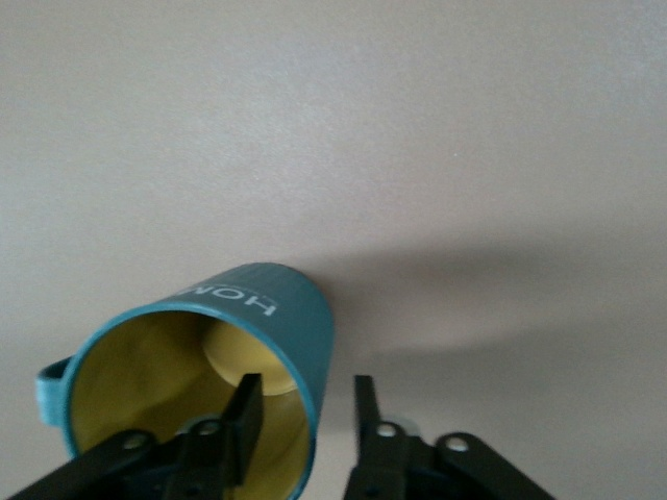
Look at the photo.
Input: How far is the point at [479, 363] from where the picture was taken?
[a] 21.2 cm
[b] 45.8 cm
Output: a
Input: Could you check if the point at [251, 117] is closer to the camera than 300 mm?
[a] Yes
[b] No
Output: a
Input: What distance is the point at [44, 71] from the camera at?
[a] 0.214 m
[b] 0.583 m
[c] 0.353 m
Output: a
